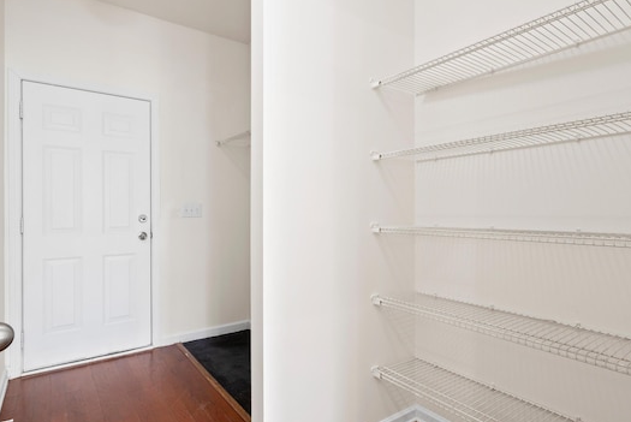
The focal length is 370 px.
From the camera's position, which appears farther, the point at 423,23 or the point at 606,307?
the point at 423,23

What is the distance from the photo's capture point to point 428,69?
1.64m

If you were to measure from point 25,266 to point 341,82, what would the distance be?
8.31 ft

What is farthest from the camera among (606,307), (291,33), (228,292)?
(228,292)

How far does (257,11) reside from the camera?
152cm

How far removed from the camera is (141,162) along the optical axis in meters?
3.09

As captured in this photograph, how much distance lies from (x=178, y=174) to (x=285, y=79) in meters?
2.02

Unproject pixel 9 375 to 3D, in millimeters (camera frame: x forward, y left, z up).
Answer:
(2632, 2069, -1118)

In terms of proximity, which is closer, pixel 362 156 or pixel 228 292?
pixel 362 156

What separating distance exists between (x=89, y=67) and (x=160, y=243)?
1.43 m

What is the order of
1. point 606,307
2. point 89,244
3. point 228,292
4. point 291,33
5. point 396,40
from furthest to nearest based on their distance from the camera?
1. point 228,292
2. point 89,244
3. point 396,40
4. point 291,33
5. point 606,307

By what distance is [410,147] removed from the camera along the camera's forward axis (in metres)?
1.95

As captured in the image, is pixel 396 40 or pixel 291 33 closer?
pixel 291 33

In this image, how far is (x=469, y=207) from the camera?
1.69m

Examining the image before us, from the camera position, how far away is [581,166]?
1.30 metres

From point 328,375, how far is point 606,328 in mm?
1101

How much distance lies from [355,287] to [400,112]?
0.94 meters

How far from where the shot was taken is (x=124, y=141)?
9.96 ft

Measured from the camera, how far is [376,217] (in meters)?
1.82

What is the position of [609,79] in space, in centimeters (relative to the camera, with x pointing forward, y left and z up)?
(123, -104, 46)

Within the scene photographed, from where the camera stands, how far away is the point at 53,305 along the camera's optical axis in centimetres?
278

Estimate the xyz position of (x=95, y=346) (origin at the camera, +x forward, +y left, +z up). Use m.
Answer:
(2.92, 1.67, -1.04)

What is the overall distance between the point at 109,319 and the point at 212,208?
1.17 m
